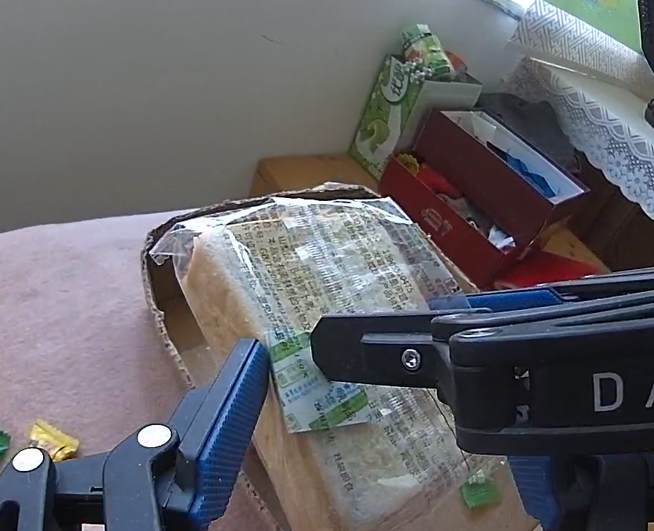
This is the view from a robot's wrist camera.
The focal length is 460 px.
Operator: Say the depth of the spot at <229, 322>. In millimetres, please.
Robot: Around 124 millimetres.
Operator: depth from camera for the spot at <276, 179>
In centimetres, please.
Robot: Looks like 83.5 centimetres.
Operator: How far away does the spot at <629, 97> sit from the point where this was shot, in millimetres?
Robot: Maybe 1185 millimetres.
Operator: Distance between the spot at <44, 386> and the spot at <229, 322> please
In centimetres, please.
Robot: Around 16.2 centimetres.
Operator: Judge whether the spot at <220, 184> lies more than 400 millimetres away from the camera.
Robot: yes
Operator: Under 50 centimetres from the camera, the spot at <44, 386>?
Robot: yes
